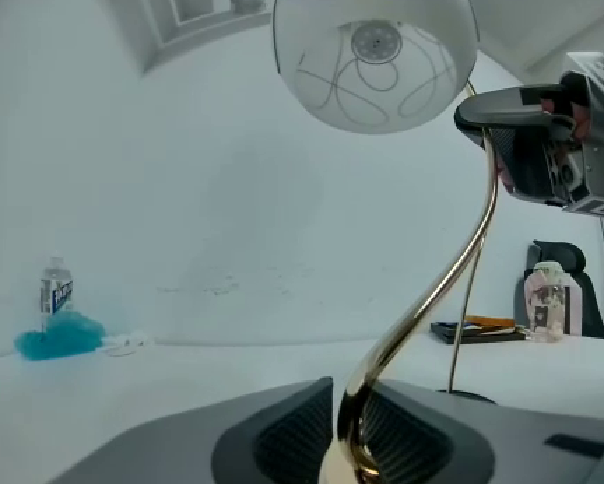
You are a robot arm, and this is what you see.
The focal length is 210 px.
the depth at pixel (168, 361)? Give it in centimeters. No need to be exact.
It's 32 cm away.
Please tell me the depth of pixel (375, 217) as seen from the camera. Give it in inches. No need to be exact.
Pixel (375, 217) sits about 21 in away.
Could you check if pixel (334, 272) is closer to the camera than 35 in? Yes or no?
Yes
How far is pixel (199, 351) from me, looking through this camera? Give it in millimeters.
It's about 384 mm away.
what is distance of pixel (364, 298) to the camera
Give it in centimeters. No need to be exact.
It's roughly 48 cm from the lens.
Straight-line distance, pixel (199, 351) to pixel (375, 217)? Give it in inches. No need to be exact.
The distance is about 20 in.
